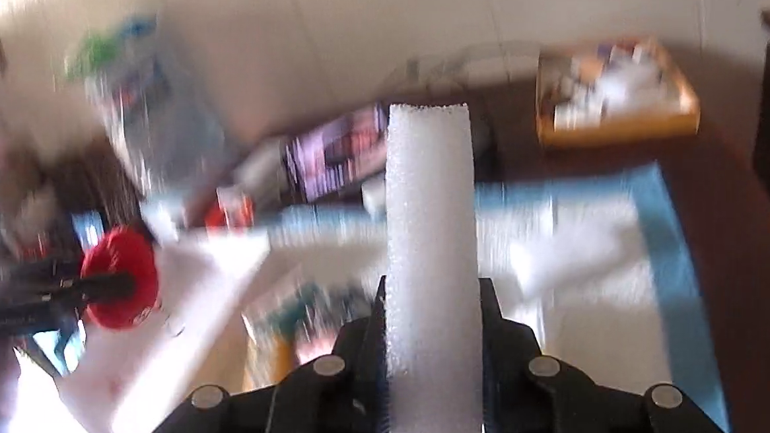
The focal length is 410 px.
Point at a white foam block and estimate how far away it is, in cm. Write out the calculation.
Location: (430, 286)
Edge pixels: (386, 294), (479, 294)
Size in pixels = 479 − 386 = 93 px
Physical size ≈ 2.1 cm
Depth = focal length × physical size / size in pixels = 410 × 2.1 / 93 = 9.3 cm
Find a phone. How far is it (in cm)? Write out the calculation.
Location: (327, 161)
Edge pixels: (328, 123), (356, 187)
Size in pixels = √((356 − 328)² + (187 − 123)²) = 70 px
Physical size ≈ 10.0 cm
Depth = focal length × physical size / size in pixels = 410 × 10.0 / 70 = 58.6 cm
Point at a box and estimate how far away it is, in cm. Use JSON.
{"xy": [562, 65], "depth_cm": 63.9}
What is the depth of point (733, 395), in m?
0.19
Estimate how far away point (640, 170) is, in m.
0.40
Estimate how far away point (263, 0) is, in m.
0.77
